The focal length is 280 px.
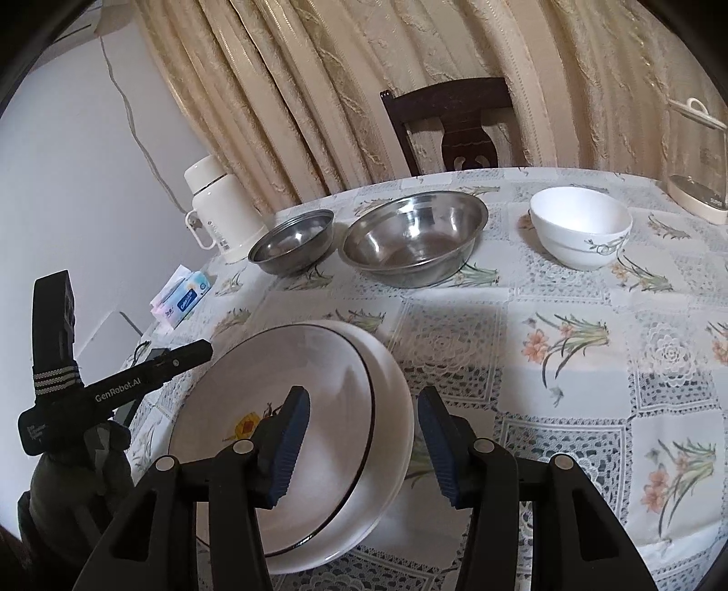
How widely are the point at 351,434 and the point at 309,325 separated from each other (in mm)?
90

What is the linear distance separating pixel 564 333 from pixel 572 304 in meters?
0.035

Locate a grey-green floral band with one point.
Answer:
[581,226]

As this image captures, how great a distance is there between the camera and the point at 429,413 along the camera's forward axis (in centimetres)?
9.7

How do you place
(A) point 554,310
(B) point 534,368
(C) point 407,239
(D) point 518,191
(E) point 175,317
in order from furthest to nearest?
(E) point 175,317 > (D) point 518,191 > (C) point 407,239 > (A) point 554,310 > (B) point 534,368

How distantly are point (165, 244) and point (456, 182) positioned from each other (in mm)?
1075

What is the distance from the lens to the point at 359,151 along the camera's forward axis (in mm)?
729

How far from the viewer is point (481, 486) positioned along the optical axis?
2.39 inches

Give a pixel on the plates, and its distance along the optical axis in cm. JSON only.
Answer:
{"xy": [319, 455], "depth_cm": 16.2}

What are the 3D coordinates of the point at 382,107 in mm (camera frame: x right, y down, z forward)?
(49, -620, 644)

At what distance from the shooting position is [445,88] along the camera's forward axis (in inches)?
20.70

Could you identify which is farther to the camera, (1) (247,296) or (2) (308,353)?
(1) (247,296)

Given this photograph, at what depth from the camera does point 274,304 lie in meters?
0.360

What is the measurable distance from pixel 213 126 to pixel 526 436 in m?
1.308

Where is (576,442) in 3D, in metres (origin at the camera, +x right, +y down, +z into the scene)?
(0.128, 0.075, 0.122)

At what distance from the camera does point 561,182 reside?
1.119ft

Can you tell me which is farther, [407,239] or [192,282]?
[192,282]

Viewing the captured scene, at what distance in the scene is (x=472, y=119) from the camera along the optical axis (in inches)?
22.06

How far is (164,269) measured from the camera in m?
0.908
